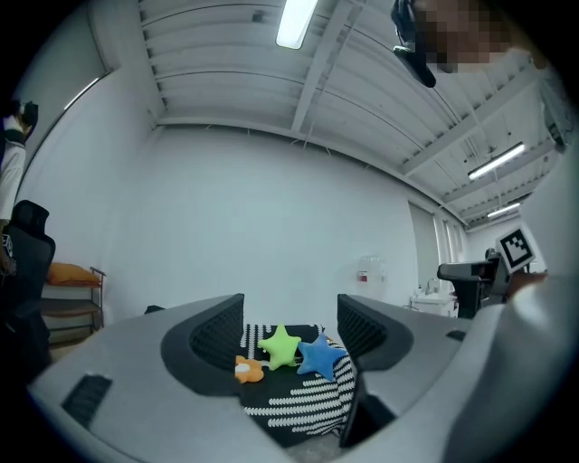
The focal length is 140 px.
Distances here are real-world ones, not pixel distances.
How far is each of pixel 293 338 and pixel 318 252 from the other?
30.80 inches

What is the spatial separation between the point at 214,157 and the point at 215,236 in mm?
899

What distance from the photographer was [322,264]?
1.28 metres

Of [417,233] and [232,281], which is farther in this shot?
[417,233]

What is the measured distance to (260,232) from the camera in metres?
1.22

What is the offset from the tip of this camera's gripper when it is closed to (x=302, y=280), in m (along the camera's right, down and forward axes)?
(0.092, 0.382, 1.087)

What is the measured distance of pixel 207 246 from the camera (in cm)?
106.9

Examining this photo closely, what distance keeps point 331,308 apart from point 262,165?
1653mm

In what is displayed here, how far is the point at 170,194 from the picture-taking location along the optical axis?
1.07m

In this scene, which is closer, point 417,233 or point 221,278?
point 221,278

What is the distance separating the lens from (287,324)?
106.1cm

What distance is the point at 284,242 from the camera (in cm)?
124.6

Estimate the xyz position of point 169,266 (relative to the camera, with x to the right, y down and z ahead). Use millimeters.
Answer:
(-1051, 291, 934)

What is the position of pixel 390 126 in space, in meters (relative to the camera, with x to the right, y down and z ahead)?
(1.247, -1.349, 1.240)

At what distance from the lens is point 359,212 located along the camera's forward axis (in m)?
1.57

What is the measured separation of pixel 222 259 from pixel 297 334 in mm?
888

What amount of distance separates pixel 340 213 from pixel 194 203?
4.983ft

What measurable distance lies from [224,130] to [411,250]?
3111 millimetres

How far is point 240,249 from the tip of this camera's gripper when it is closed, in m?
1.12

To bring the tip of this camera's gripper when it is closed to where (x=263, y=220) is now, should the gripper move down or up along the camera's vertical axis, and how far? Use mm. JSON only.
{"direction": "up", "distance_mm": 170}

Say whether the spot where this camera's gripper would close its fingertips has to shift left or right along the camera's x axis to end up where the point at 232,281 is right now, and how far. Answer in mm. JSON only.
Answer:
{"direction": "left", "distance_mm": 494}

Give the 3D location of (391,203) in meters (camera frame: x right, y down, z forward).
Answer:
(1.525, -0.456, 1.805)

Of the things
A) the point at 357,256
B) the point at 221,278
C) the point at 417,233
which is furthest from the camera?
the point at 417,233

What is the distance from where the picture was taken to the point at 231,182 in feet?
4.15

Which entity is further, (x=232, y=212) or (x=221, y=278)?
(x=232, y=212)

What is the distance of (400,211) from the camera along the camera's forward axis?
182.7 cm

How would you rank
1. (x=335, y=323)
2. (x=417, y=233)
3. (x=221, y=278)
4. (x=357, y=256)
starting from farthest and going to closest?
(x=417, y=233) → (x=357, y=256) → (x=335, y=323) → (x=221, y=278)
